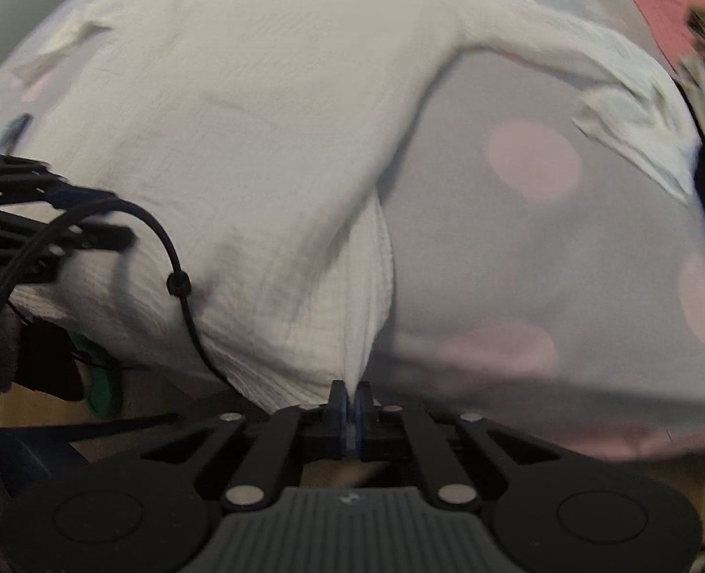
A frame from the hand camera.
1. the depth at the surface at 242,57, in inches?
Around 9.6 in.
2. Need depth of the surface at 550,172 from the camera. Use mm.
About 192 mm from the camera.
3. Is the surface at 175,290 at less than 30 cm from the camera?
yes
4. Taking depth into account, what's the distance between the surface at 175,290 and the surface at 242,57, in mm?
My estimate is 205 mm.
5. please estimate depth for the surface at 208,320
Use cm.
Estimated at 17.2 cm.
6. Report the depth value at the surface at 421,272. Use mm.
172 mm.
